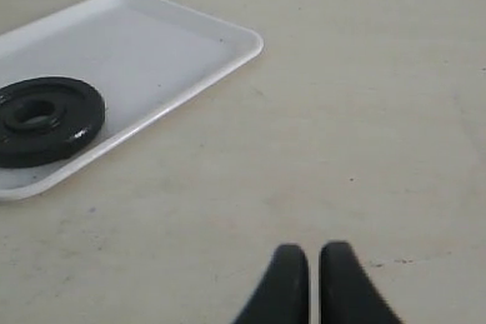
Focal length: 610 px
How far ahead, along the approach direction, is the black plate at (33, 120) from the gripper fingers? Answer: approx. 32.0 centimetres
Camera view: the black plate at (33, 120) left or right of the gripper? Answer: left
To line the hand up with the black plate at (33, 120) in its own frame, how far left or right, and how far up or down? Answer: left: 20.0 centimetres, down: 8.5 centimetres
